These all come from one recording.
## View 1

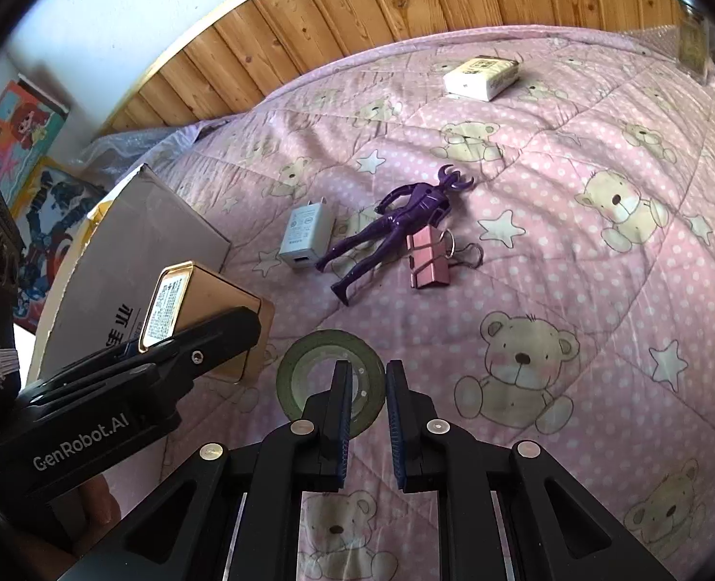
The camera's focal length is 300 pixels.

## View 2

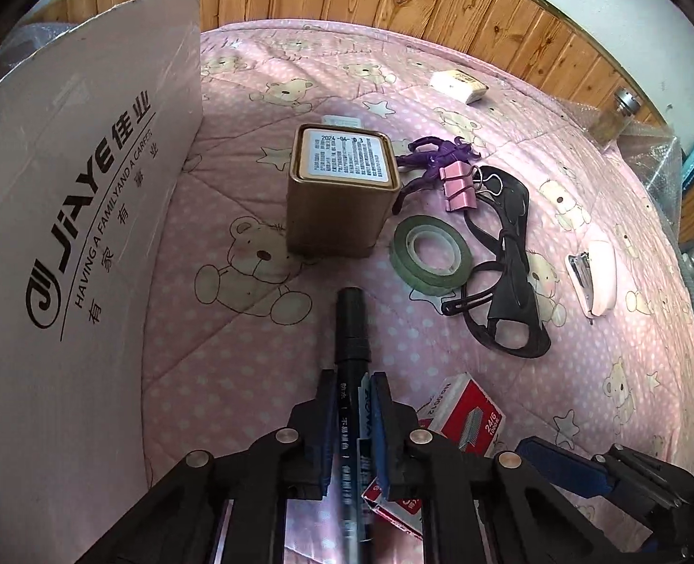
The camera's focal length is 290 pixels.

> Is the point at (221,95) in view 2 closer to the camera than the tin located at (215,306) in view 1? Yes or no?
No.
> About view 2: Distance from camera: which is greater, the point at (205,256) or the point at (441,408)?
point at (205,256)
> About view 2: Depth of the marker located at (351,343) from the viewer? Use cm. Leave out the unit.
12
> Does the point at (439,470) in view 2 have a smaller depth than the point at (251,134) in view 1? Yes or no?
Yes.
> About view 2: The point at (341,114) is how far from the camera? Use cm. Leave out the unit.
22
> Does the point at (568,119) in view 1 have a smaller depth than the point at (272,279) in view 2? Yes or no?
No.
